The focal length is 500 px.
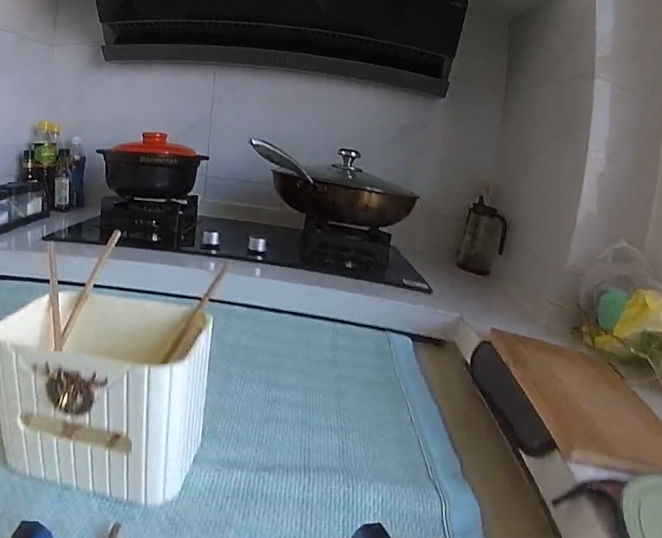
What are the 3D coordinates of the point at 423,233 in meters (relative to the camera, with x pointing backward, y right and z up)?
(-1.358, 0.255, 0.103)

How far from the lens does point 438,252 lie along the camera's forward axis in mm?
1370

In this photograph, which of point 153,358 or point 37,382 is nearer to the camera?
point 37,382

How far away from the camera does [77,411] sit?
30.3 cm

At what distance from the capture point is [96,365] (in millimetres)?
297

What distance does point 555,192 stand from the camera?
965 millimetres

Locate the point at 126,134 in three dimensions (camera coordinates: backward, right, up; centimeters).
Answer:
(-126.4, -53.0, 39.5)

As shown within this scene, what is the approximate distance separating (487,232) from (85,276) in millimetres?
932

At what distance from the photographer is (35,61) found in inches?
43.19

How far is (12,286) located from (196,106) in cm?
73.2

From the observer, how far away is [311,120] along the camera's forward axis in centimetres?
129.1

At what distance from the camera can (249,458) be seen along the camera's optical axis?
1.386ft

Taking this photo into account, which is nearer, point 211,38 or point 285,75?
point 211,38

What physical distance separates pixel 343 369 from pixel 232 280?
0.244 meters

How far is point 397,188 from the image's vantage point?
1035 millimetres

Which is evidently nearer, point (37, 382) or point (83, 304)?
point (37, 382)

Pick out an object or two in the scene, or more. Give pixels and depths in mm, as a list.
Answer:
- wooden cutting board [589,400]: 522 mm
- wok [342,198]: 945 mm
- red-lidded pot [155,165]: 973 mm

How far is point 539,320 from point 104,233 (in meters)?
0.877
